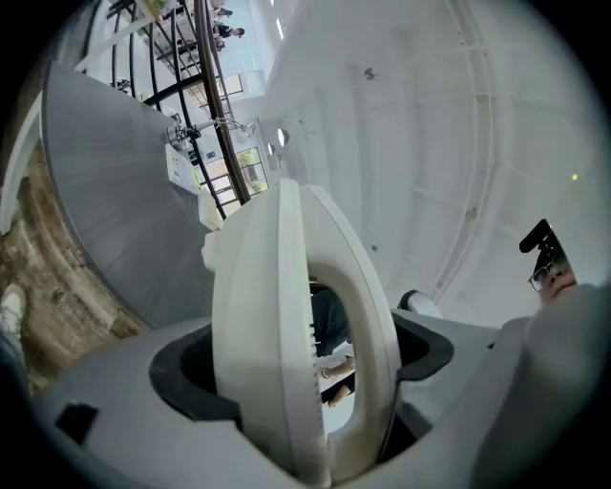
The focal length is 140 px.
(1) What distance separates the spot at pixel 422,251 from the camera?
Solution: The depth is 245.0 centimetres.
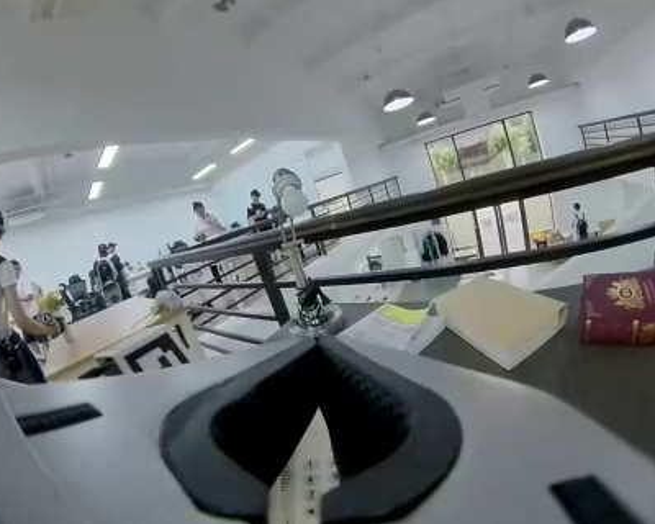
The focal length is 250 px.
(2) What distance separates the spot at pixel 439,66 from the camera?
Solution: The depth is 406.0 centimetres.
